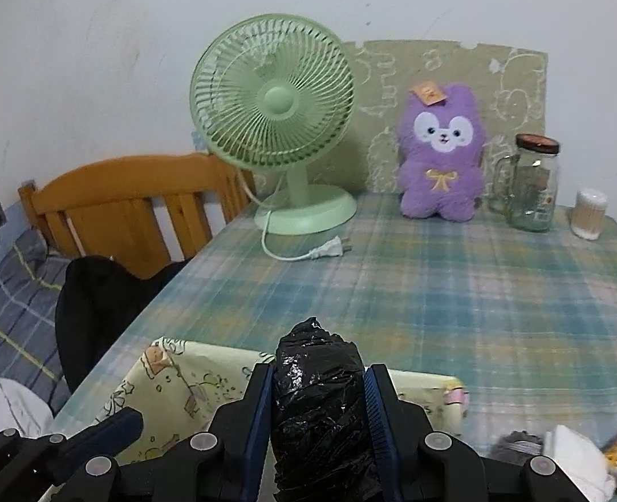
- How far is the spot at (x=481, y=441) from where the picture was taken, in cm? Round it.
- 21 cm
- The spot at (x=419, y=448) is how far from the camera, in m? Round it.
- 0.07 m
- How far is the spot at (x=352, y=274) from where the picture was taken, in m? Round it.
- 0.43 m
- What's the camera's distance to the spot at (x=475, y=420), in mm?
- 230 mm
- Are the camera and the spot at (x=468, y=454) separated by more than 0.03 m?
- Yes
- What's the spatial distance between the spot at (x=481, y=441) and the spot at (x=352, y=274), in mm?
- 254 mm
